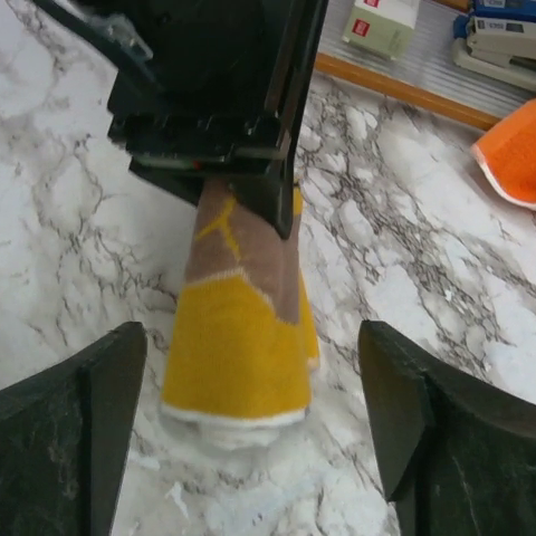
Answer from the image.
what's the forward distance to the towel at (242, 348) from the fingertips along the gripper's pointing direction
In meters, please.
0.032 m in the pointing direction.
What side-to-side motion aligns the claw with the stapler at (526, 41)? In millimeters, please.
Estimate: 234 mm to the right.
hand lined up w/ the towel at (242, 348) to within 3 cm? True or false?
false
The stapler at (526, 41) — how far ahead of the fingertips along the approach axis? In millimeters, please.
344 mm or so.
